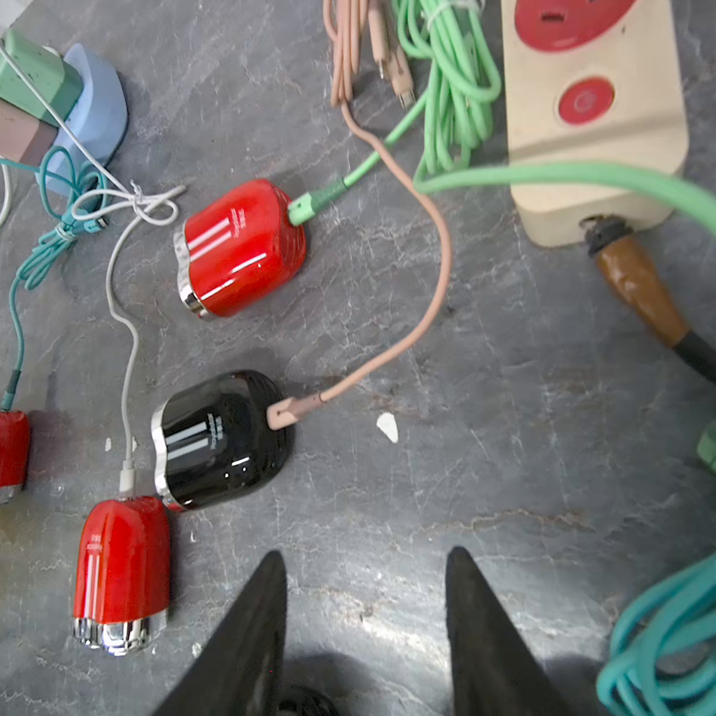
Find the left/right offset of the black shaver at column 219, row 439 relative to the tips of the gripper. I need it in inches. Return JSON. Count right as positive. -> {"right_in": -2.5}
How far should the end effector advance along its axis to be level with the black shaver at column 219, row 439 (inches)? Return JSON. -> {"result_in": 3.1}
